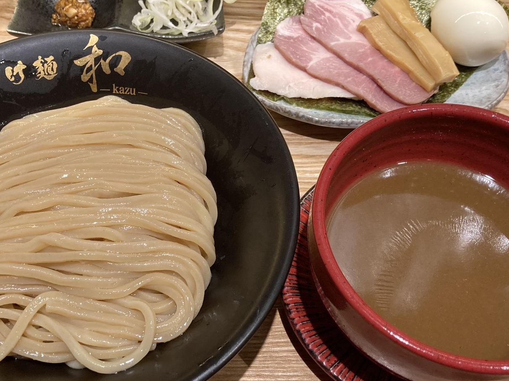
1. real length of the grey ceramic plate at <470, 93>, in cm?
15.5
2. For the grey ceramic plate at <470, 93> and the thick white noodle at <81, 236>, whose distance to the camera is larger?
grey ceramic plate
